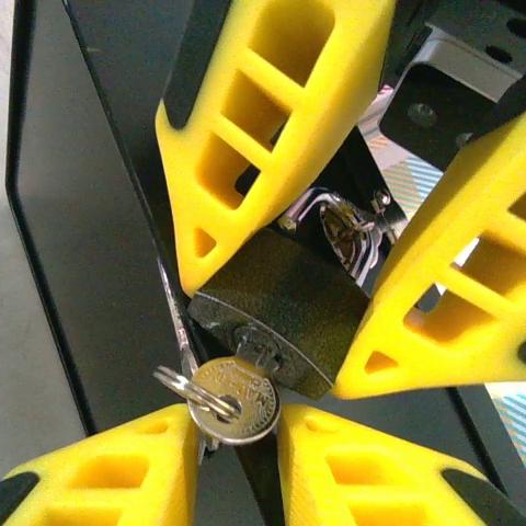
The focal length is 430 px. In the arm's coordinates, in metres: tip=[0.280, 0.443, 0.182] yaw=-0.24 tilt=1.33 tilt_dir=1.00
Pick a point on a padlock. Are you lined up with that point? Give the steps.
Padlock: pixel (286, 301)
Where the gripper would land if lowered straight down: (238, 426)
Error right in the image ≈ -0.015 m, after correcting for the viewing angle (in raw pixels, the point is right of the landing spot)
Error up in the image ≈ 0.015 m
Image right, in the arm's axes = (cos(yaw), sin(yaw)) = (cos(-0.24), sin(-0.24)) = (0.971, -0.238)
Image up, in the arm's axes = (-sin(yaw), cos(yaw)) = (0.238, 0.971)
Move = error right × image right + error up × image up = -0.015 × (0.971, -0.238) + 0.015 × (0.238, 0.971) = (-0.011, 0.018) m
New position = tip + move = (0.280, 0.443) + (-0.011, 0.018) = (0.269, 0.461) m
Distance to move = √((-0.011)² + 0.018²) = 0.021 m
Lined up (within 0.02 m)? 0.021 ≥ 0.02, so no
